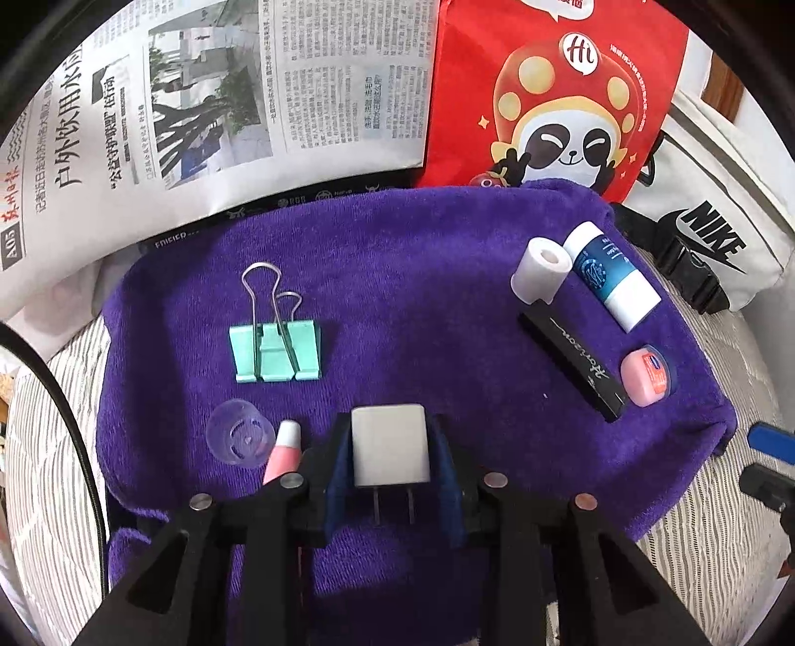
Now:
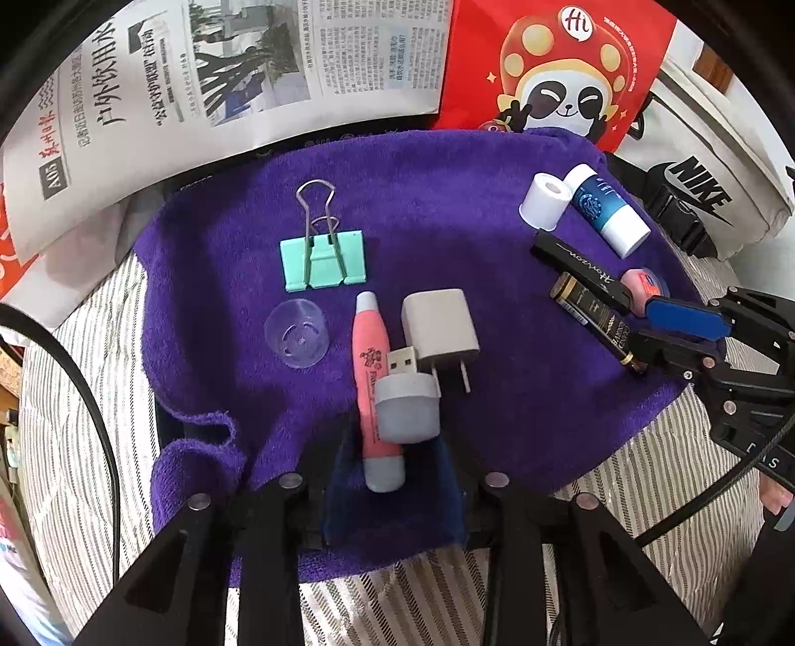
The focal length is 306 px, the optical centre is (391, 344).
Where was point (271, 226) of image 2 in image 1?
[232, 300]
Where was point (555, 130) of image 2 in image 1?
[557, 182]
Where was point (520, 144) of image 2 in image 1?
[516, 201]
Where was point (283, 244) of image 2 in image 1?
[232, 331]
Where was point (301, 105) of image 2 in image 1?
[263, 163]
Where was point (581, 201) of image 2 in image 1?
[583, 267]
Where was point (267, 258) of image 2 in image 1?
[224, 337]
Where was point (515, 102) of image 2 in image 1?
[511, 151]
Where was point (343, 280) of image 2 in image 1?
[295, 374]
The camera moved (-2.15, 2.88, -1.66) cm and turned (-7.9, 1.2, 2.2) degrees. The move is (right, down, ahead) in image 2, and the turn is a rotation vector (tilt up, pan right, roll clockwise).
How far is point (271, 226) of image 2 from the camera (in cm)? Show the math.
In image 1: (232, 300)
Lens distortion: too large to triangulate
Estimated depth ≈ 16.1 cm
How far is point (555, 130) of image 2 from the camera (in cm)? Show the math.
In image 1: (557, 182)
Lens distortion: too large to triangulate
Estimated depth ≈ 18.2 cm
